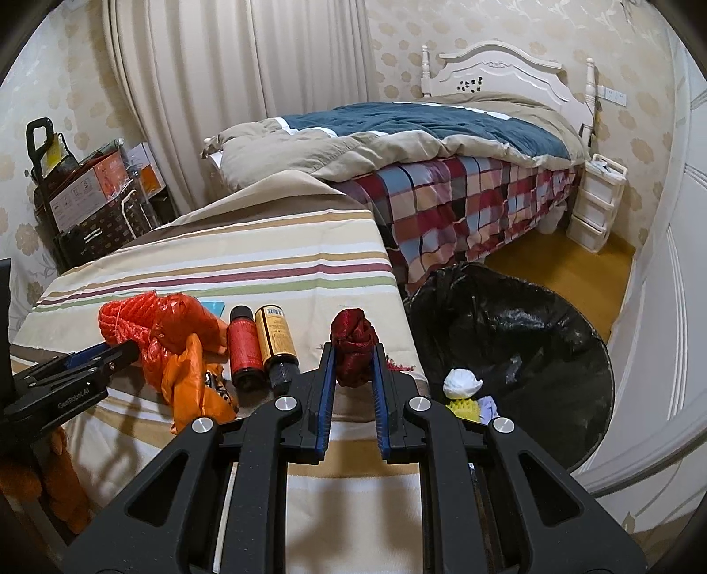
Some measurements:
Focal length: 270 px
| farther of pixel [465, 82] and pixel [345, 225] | pixel [465, 82] |
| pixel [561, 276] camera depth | 1112 mm |
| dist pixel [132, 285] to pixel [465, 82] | 2494 mm |
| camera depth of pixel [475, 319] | 338 mm |
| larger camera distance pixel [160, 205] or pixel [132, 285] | pixel [160, 205] |
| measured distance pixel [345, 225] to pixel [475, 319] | 209 mm |
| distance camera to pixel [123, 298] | 259 mm |
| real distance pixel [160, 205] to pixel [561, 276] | 2462 mm |
